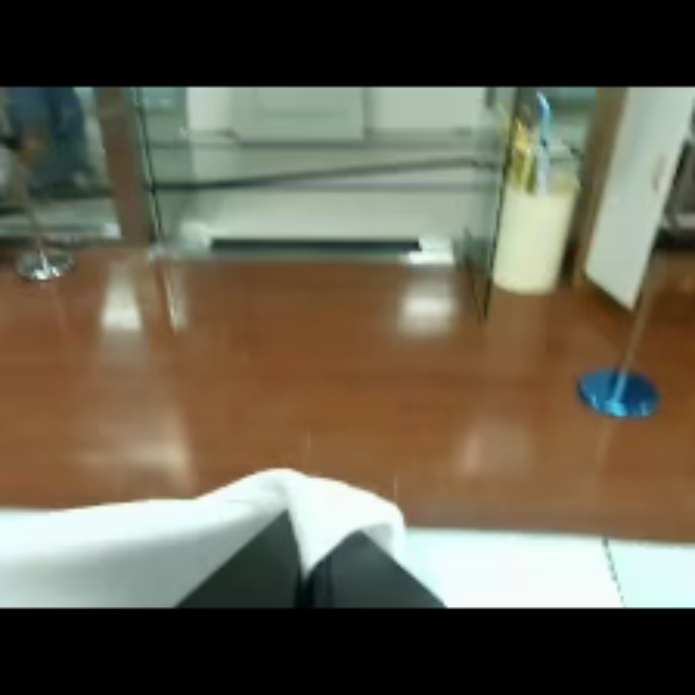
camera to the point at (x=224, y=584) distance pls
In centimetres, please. 14.0cm
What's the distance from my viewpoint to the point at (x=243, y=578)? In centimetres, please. 14.3cm
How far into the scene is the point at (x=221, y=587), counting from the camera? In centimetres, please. 13.7cm
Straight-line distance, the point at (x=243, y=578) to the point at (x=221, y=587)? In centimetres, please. 0.6cm
